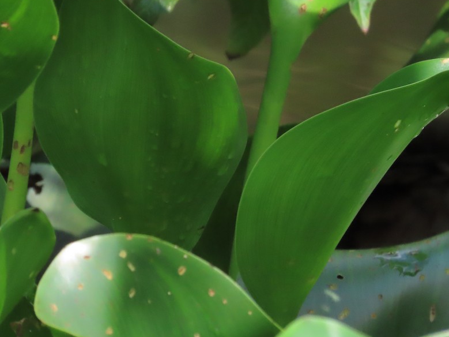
The distance from the green leaf at pixel (136, 120) to the green plant stem at pixel (272, 95) is 68 mm.
From the lens, the green plant stem at pixel (272, 95) is about 385 mm away.
The distance from the camera to the green leaf at pixel (136, 120) comes out to 347 mm.
The camera is separated from the spot at (106, 329) by 298 mm.
The depth of the spot at (165, 96) is 341 mm.
